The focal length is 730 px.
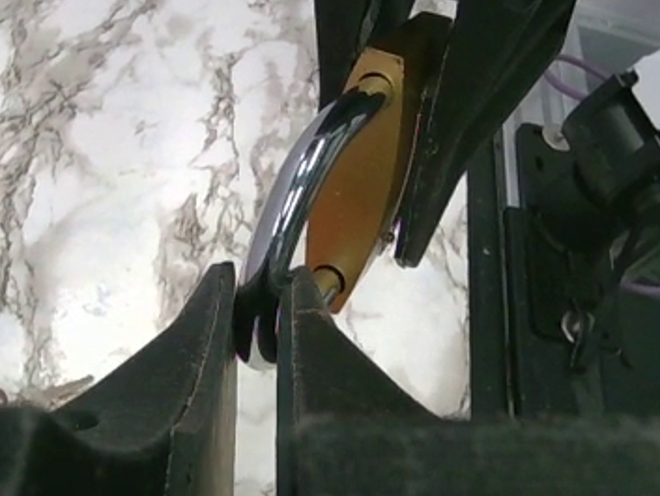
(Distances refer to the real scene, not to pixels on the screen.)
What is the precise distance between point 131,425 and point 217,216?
44.0cm

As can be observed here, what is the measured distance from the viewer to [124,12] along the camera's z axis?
57.5cm

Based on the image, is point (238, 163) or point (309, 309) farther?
point (238, 163)

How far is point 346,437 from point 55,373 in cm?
42.6

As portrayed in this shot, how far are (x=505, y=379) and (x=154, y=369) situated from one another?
46.2 cm

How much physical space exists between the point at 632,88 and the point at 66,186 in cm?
37.9

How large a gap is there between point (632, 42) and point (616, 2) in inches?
1.75

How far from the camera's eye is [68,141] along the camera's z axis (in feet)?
1.646

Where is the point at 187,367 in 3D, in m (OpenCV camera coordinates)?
(-0.018, 0.015, 0.094)

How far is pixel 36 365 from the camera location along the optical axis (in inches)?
16.65

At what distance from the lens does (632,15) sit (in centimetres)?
75.9

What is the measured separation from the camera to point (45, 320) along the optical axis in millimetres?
437

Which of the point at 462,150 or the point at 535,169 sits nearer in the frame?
the point at 462,150

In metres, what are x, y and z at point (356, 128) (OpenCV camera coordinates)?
(0.005, -0.024, 0.144)

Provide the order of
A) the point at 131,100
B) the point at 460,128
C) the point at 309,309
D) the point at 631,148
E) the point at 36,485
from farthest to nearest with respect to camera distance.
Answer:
the point at 131,100
the point at 631,148
the point at 460,128
the point at 309,309
the point at 36,485

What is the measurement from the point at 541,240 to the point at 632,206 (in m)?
0.087

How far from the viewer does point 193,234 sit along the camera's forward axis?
1.624ft

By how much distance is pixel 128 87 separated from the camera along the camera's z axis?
54.0 centimetres

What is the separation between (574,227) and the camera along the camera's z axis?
55.4 centimetres

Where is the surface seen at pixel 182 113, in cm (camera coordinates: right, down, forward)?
(-11.2, -10.2, 54.3)

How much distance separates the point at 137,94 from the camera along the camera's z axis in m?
0.538

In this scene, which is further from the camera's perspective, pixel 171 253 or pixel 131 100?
pixel 131 100

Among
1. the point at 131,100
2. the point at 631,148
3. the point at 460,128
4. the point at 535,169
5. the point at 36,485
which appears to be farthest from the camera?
the point at 535,169
